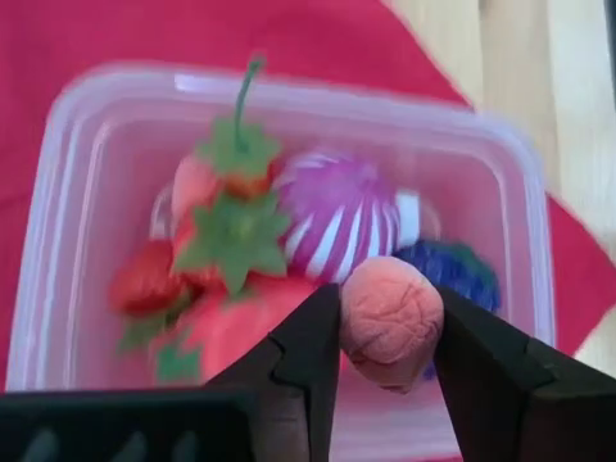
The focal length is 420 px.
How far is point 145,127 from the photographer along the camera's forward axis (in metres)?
0.151

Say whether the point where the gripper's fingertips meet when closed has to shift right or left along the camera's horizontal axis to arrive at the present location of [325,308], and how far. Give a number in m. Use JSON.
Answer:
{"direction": "left", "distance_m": 0.018}

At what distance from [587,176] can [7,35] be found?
288 mm

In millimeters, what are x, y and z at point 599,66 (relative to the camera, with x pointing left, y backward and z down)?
(-178, -235, -101)

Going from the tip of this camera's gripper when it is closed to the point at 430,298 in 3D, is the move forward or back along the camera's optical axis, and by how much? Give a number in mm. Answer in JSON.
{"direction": "back", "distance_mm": 18}

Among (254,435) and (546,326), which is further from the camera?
(546,326)

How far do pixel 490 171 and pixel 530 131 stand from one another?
0.248 ft

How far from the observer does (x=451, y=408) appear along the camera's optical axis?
0.088 metres

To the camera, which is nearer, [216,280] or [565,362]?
[565,362]

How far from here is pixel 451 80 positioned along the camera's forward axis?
8.48 inches

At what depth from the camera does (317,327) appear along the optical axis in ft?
0.259

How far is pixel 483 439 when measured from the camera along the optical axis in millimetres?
71

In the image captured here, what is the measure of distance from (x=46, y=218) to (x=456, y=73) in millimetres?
197

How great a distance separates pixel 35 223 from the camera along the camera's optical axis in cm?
12.9

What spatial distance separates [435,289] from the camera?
9.4 cm

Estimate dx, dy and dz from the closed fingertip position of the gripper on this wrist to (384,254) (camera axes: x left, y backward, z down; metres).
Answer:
(-0.007, -0.046, -0.011)

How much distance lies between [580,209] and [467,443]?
0.189 metres

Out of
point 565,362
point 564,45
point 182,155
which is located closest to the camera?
point 565,362

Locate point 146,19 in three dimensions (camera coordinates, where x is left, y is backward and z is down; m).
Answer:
(0.072, -0.196, -0.095)

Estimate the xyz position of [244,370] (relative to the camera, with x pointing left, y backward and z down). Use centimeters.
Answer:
(0.9, -6.4, 2.1)

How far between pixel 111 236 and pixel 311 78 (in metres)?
0.114

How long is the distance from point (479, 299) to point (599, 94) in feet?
0.583

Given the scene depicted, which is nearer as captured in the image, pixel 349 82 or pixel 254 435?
pixel 254 435

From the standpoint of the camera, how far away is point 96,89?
0.455ft

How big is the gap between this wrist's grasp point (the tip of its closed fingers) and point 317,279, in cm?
4.5

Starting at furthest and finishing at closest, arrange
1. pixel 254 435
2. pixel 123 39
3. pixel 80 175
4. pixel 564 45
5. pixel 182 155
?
1. pixel 564 45
2. pixel 123 39
3. pixel 182 155
4. pixel 80 175
5. pixel 254 435

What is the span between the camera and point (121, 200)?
16.3 cm
